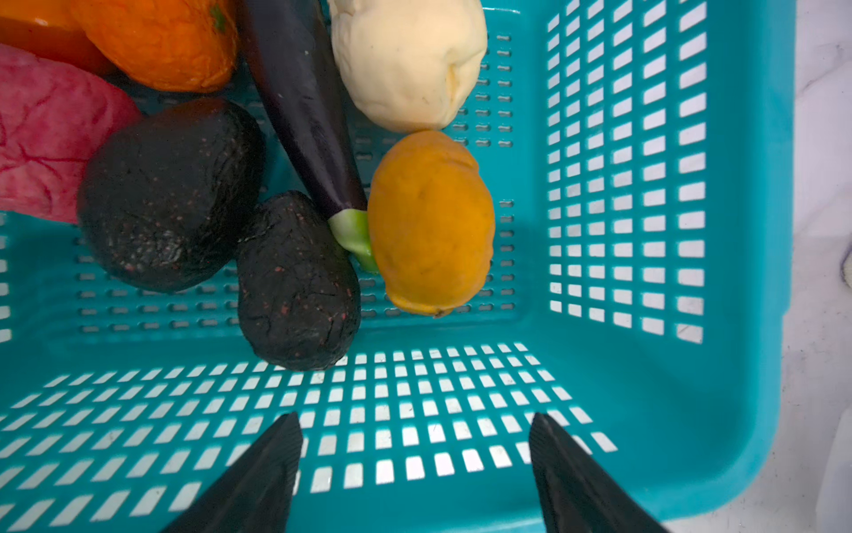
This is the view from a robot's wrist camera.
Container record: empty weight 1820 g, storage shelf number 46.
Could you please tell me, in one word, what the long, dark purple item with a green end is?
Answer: Eggplant
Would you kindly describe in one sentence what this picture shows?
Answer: A view from above, with two dark gripper fingers at the bottom edge, shows a teal basket on a pale marbled surface holding an eggplant and several other fruit- or vegetable-like items in black, orange, yellow, cream and pinkish red.
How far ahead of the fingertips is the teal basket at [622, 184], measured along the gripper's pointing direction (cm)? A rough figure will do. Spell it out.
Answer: eight centimetres
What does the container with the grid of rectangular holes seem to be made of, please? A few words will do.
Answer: Teal plastic
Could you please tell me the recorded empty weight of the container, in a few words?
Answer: 1820 g
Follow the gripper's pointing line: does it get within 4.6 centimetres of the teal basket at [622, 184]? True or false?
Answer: false
